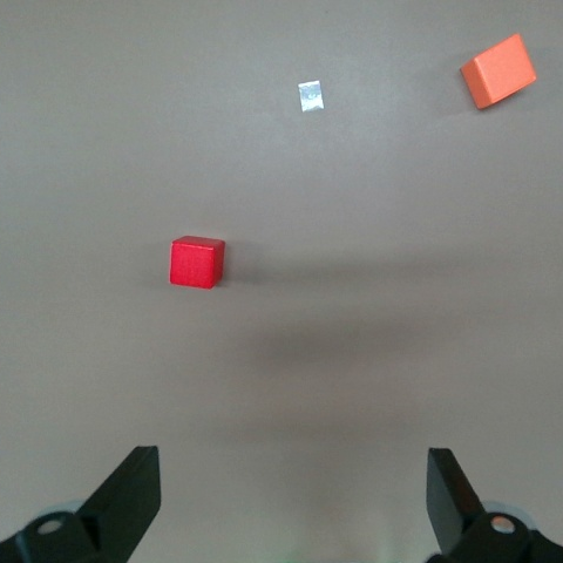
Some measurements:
[request] Which is closer to the gripper's jaws: the orange-red cube at x=499, y=70, or the red cube at x=198, y=260?
[reply] the red cube
